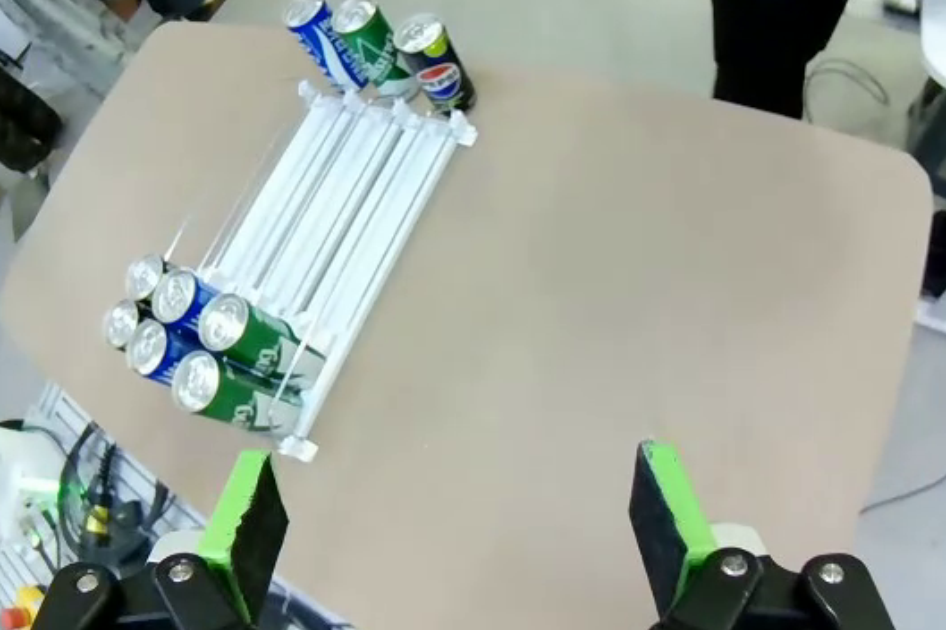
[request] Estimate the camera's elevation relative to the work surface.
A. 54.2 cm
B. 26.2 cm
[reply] A.
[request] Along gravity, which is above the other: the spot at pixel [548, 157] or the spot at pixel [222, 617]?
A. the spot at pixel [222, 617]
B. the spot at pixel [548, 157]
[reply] A.
